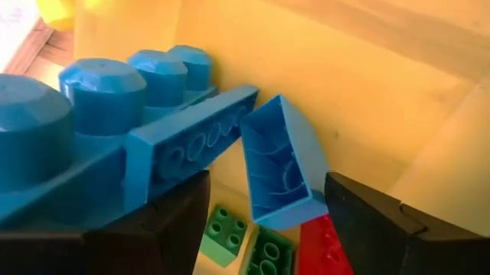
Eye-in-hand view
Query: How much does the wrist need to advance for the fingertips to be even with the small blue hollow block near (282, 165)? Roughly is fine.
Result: 0.03 meters
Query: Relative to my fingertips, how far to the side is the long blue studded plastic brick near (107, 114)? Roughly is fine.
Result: Left by 0.05 meters
